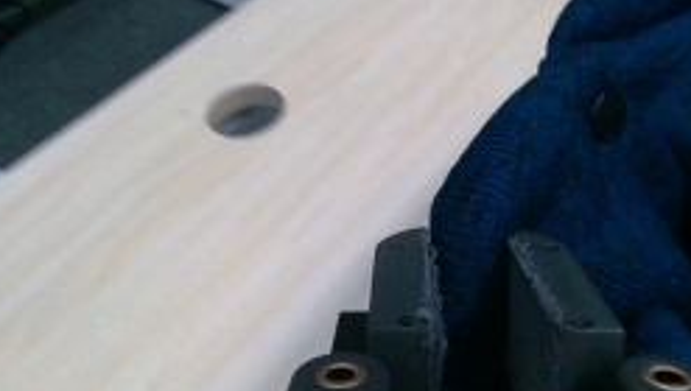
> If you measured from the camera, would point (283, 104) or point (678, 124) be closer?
point (678, 124)
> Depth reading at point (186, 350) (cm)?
approx. 29.3 cm
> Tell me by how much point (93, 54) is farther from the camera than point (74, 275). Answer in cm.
approx. 128.8 cm
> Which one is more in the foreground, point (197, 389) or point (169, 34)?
point (197, 389)
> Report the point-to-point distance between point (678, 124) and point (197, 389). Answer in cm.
approx. 22.8 cm
